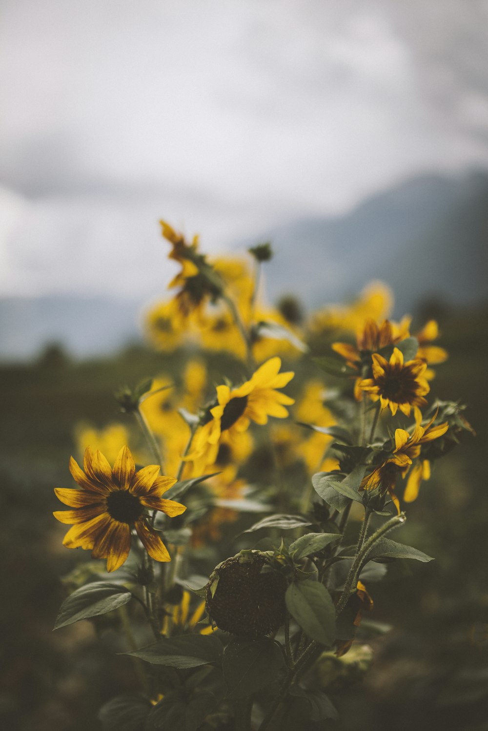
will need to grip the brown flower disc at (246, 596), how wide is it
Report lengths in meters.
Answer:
Approx. 0.070 m.
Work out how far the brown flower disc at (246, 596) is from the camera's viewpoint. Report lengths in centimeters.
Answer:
Approx. 53.5 cm.
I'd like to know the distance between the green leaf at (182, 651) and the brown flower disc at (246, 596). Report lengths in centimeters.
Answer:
Approx. 9.1 cm.
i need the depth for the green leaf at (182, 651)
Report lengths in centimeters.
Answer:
Approx. 57.2 cm.
